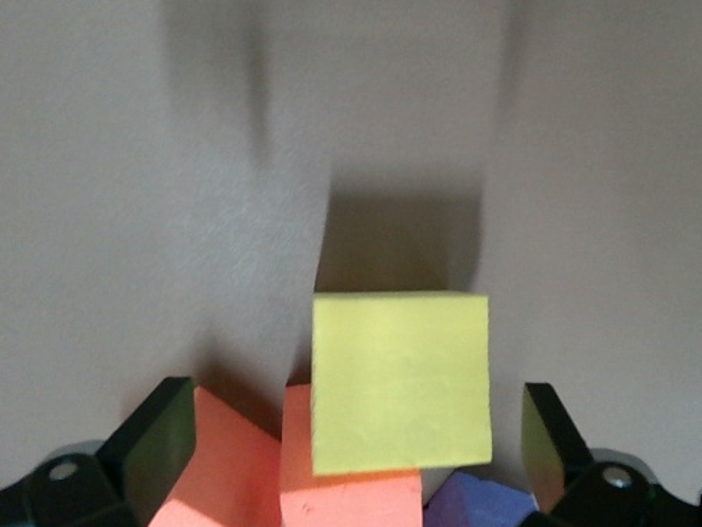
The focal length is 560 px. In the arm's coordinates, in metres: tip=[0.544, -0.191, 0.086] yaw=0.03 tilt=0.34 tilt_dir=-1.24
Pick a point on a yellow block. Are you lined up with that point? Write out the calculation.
Yellow block: at (400, 359)
Spot straight below the gripper: (354, 336)
Error right in the picture ~ 0.017 m
Error up in the picture ~ -0.010 m
Picture right, in the arm's axes = (cos(yaw), sin(yaw)) = (cos(0.03), sin(0.03)) = (1.000, 0.030)
Picture up, in the arm's axes = (-sin(yaw), cos(yaw)) = (-0.030, 1.000)
Move = error right * picture right + error up * picture up = 0.017 * (1.000, 0.030) + (-0.010) * (-0.030, 1.000) = (0.017, -0.009) m
Goal = tip + move = (0.544, -0.191) + (0.017, -0.009) = (0.561, -0.200) m
Distance to move = sqrt(0.017**2 + (-0.009)**2) = 0.019 m
Lined up (within 0.02 m)? 0.019 < 0.02, so yes
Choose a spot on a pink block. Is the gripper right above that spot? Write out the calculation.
Pink block: at (368, 504)
Spot straight below the gripper: (354, 336)
Error right in the picture ~ 0.002 m
Error up in the picture ~ -0.087 m
Picture right, in the arm's axes = (cos(yaw), sin(yaw)) = (cos(0.03), sin(0.03)) = (1.000, 0.030)
Picture up, in the arm's axes = (-sin(yaw), cos(yaw)) = (-0.030, 1.000)
Move = error right * picture right + error up * picture up = 0.002 * (1.000, 0.030) + (-0.087) * (-0.030, 1.000) = (0.005, -0.087) m
Goal = tip + move = (0.544, -0.191) + (0.005, -0.087) = (0.549, -0.278) m
Distance to move = sqrt(0.005**2 + (-0.087)**2) = 0.087 m
Lined up (within 0.02 m)? 0.087 >= 0.02, so no
